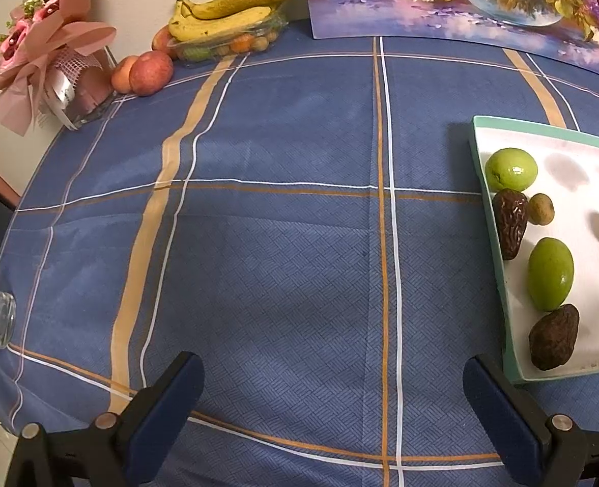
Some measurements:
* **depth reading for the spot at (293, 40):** 16.3 in
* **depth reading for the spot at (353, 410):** 7.1 in
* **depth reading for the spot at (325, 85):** 13.1 in
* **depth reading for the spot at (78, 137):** 17.3 in
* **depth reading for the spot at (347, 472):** 6.3 in
